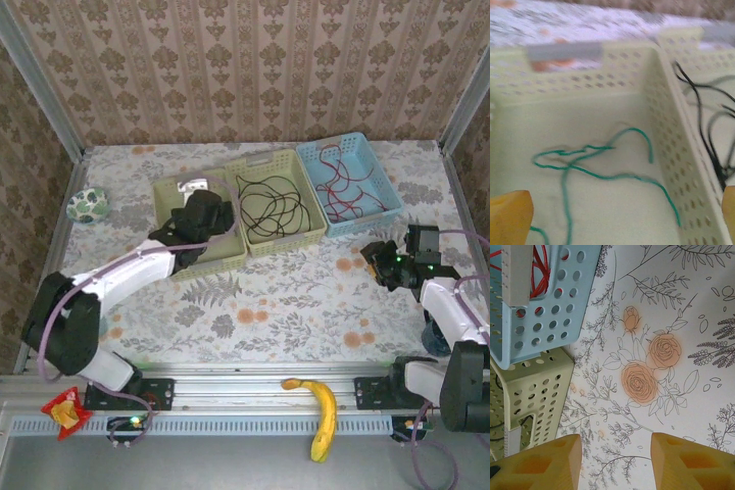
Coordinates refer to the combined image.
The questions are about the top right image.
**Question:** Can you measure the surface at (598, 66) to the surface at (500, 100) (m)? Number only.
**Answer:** 0.129

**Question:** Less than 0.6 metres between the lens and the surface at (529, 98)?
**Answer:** Yes.

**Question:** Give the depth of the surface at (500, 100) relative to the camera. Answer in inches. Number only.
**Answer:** 10.8

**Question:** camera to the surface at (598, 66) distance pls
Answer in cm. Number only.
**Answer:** 25.4

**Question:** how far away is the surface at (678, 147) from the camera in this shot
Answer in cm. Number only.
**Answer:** 20.6

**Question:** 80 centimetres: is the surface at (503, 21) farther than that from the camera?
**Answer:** No.

